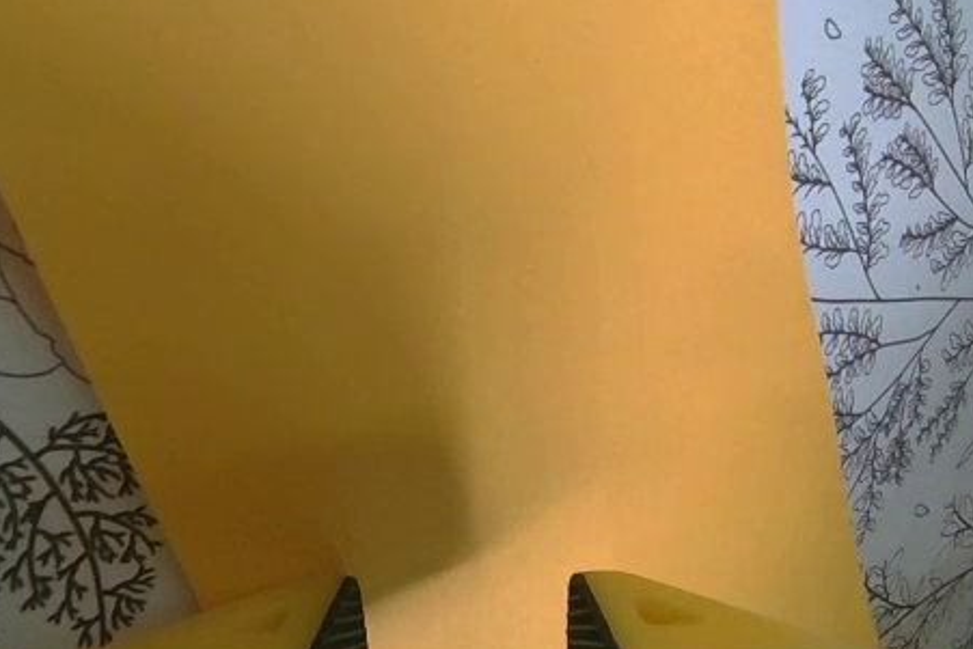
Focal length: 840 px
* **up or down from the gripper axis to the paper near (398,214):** up
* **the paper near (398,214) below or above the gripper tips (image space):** above
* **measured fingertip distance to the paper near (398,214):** 4 centimetres
